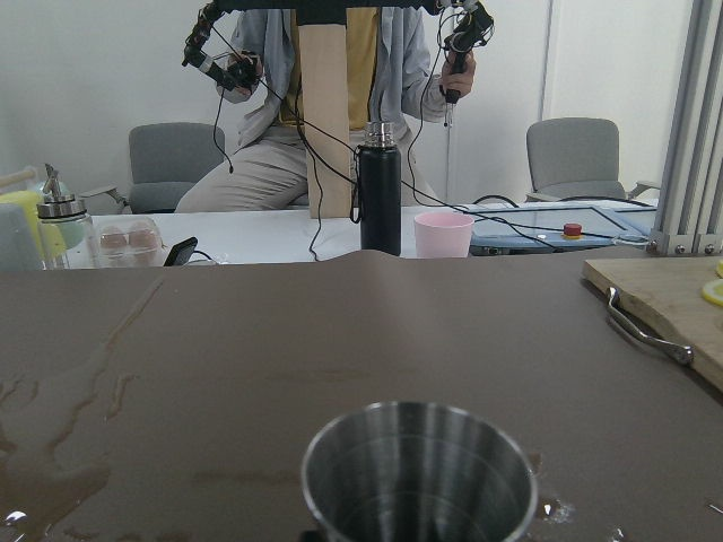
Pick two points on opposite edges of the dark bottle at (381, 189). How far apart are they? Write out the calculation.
Physical span ≈ 7.0 cm
Opposite edges: (358, 189), (400, 189)
Span in pixels = 400 - 358 = 42 px
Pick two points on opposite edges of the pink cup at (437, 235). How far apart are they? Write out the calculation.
Physical span ≈ 6.7 cm
Opposite edges: (416, 235), (470, 235)
Span in pixels = 470 - 416 = 54 px
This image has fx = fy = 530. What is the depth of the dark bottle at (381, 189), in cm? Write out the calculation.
Depth = focal length · physical span / span in pixels = 530 · 7.0 / 42 = 88.3 cm
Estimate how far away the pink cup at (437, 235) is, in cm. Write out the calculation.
Depth = focal length · physical span / span in pixels = 530 · 6.7 / 54 = 65.8 cm
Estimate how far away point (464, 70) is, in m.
1.281
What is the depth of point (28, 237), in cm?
63.6
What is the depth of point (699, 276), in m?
0.473
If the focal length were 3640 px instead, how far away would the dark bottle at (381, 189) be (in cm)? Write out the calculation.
Depth = focal length · physical span / span in pixels = 3640 · 7.0 / 42 = 606.7 cm
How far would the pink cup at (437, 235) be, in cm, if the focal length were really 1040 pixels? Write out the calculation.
Depth = focal length · physical span / span in pixels = 1040 · 6.7 / 54 = 129.0 cm
